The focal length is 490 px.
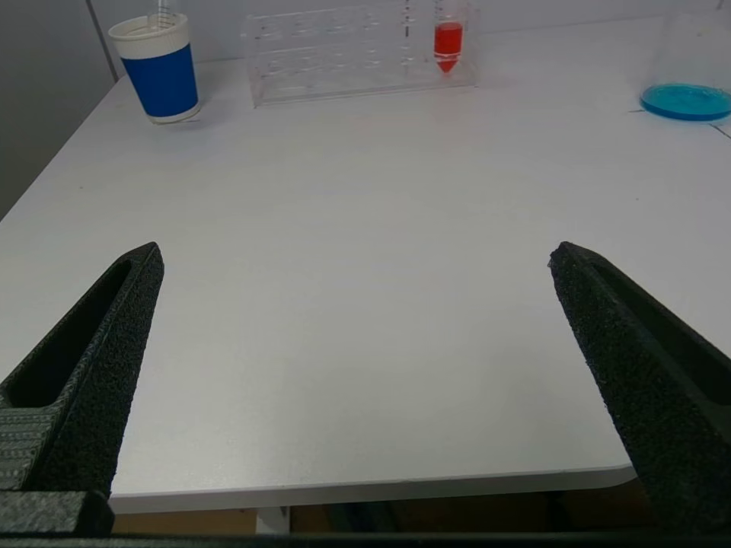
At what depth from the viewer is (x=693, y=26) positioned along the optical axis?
461 millimetres

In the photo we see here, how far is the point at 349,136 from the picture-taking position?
467 millimetres

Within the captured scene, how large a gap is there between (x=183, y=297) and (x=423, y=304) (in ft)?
0.499

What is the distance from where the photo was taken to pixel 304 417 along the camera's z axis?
240 mm

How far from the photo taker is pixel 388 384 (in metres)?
0.254

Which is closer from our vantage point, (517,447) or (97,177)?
(517,447)

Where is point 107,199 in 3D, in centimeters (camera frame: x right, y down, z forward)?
(-22.2, -6.4, 40.3)

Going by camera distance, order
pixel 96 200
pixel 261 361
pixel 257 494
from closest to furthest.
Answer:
pixel 257 494 < pixel 261 361 < pixel 96 200

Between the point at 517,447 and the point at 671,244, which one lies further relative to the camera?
the point at 671,244

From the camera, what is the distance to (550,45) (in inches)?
24.71

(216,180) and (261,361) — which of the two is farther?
(216,180)

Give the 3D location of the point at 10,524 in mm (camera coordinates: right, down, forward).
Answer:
(-42, 30, 54)

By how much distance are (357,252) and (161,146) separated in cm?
27.1

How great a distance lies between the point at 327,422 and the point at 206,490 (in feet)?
0.205

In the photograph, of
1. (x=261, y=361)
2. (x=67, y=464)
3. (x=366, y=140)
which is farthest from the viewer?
(x=366, y=140)

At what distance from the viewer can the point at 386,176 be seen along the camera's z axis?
0.409 m

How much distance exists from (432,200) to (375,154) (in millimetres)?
88

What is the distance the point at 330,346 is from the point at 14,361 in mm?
186

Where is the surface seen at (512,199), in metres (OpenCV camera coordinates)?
(0.108, -0.056, 0.376)

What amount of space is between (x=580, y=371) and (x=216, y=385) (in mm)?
187

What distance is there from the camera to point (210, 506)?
219mm

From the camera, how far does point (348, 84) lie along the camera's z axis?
548 millimetres

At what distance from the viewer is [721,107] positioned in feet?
1.483
